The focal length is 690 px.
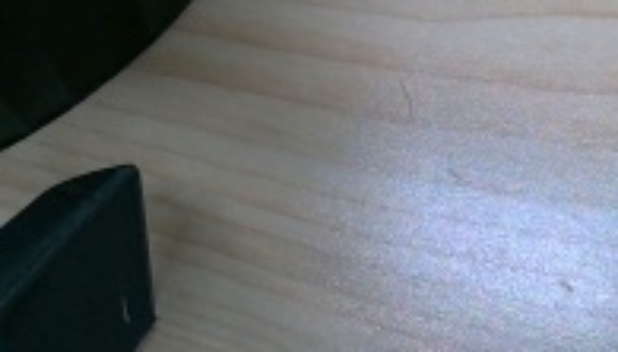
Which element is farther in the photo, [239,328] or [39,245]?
[239,328]

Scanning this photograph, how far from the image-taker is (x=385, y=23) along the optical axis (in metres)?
0.12

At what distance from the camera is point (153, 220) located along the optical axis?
0.363 ft

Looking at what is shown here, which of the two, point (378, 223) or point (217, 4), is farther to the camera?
point (217, 4)

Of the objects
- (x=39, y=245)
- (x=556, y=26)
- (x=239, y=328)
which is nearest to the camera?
(x=39, y=245)

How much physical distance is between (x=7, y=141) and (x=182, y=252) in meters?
0.04

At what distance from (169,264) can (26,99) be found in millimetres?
36

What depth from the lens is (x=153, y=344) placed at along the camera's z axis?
3.99 inches

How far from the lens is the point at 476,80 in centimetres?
11.7

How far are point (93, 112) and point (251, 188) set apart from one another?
0.03 m

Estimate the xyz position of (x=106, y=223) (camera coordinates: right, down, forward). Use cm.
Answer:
(-2.2, 0.5, 7.7)

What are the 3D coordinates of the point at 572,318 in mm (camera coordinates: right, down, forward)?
(38, 21, 98)

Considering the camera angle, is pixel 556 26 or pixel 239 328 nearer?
pixel 239 328

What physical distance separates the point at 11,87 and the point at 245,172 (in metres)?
0.04

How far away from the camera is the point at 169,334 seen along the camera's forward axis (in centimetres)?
10.2

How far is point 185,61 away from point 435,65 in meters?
0.04

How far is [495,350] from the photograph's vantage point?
97 mm

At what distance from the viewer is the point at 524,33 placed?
0.398ft

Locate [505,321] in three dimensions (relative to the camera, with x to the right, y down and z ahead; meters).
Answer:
(0.029, 0.021, 0.098)

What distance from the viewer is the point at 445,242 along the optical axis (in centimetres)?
10.5

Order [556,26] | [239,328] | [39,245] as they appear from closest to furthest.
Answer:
1. [39,245]
2. [239,328]
3. [556,26]

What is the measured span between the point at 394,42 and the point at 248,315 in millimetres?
54

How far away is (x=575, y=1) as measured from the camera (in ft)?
0.41
